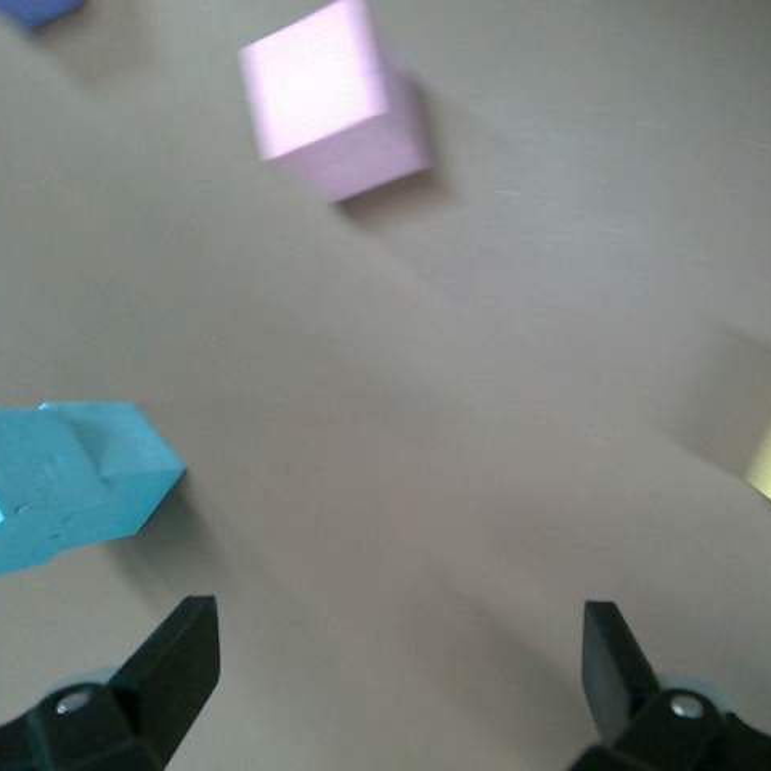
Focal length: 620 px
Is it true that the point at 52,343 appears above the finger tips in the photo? yes
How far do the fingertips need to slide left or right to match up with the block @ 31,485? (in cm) left by 18.5 centimeters
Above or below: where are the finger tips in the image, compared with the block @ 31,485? below
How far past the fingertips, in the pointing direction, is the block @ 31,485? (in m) 0.130 meters
